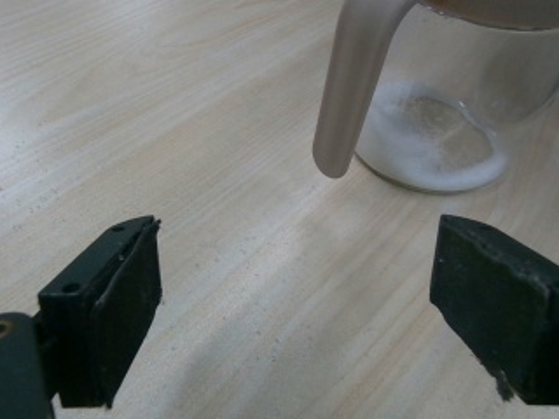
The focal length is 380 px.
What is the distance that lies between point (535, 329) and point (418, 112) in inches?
6.29

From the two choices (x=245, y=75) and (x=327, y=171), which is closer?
(x=327, y=171)

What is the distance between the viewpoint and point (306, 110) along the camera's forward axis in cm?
20.2

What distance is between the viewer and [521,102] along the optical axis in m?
0.141

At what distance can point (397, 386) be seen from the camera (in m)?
0.121

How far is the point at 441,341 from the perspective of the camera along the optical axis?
0.428ft

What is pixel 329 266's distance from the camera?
14.6cm

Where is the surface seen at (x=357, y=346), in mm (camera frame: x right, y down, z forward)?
(26, 46, 128)

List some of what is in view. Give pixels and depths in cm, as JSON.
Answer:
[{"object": "translucent handle", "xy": [345, 96], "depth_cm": 11.8}, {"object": "jar", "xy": [437, 138], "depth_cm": 19.2}]

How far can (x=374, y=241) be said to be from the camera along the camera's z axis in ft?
0.506

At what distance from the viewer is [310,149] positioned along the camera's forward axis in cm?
18.4

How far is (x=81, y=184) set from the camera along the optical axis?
16.3 centimetres

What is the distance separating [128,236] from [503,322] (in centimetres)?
7.8

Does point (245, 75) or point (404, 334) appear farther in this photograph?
point (245, 75)

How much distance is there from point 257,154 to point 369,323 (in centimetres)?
9.1

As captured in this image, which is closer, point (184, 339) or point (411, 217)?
point (184, 339)

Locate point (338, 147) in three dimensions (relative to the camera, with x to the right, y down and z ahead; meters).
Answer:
(0.020, -0.022, 0.133)

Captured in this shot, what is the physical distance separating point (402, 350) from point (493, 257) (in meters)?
0.064
